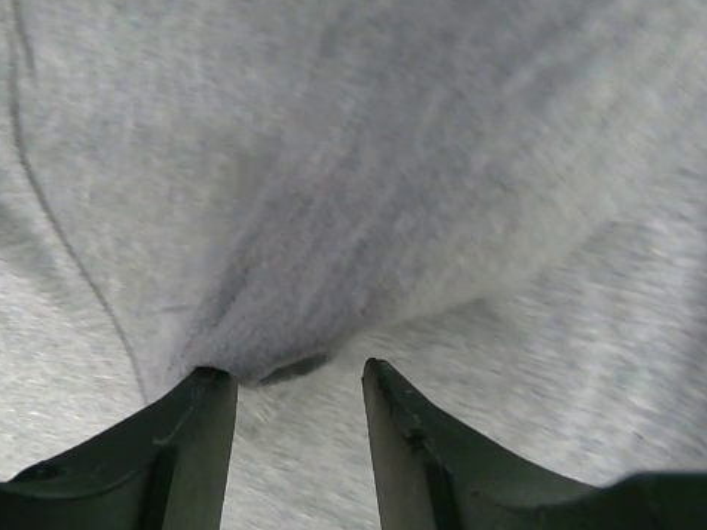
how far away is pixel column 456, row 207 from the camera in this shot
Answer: 13.8 cm.
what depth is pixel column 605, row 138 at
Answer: 12.6 cm.
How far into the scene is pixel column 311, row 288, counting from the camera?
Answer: 15.4 cm.
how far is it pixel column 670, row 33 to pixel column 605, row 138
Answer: 2.1 cm.
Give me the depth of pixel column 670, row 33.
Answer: 11.7 cm.
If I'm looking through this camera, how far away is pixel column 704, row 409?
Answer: 13.8 cm.
